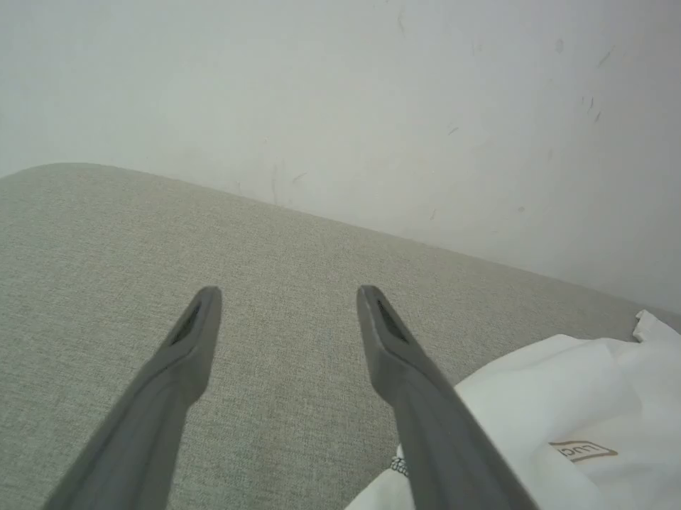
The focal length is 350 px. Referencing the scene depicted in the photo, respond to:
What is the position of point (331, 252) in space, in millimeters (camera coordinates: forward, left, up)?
(347, 9, 1)

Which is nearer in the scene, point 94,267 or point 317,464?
point 317,464

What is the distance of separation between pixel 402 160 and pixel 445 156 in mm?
62

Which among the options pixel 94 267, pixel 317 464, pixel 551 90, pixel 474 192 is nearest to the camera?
pixel 317 464

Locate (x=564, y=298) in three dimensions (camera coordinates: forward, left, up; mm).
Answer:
(410, -245, -49)

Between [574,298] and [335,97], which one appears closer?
[574,298]

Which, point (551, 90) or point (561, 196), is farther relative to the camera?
point (561, 196)

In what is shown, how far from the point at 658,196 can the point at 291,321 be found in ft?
2.04

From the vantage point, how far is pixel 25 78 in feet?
1.51

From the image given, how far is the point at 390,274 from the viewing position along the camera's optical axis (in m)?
0.34

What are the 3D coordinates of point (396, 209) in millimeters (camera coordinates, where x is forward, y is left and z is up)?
(582, -89, 73)

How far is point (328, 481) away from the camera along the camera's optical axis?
0.17 meters

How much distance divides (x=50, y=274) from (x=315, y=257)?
0.21 m

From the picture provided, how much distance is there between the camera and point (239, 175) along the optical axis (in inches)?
21.72

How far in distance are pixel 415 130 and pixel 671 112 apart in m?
0.34

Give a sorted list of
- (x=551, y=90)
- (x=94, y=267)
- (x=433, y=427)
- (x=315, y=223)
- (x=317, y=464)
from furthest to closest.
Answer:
(x=551, y=90), (x=315, y=223), (x=94, y=267), (x=317, y=464), (x=433, y=427)

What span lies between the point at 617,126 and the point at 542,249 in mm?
207

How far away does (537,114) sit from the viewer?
0.50 metres

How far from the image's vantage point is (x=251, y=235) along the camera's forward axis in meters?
0.34

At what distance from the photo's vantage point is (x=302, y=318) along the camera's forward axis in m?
0.25

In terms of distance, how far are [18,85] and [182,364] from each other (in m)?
0.67

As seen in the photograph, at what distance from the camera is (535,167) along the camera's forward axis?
54.0 cm

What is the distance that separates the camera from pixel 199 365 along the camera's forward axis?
7.9 cm
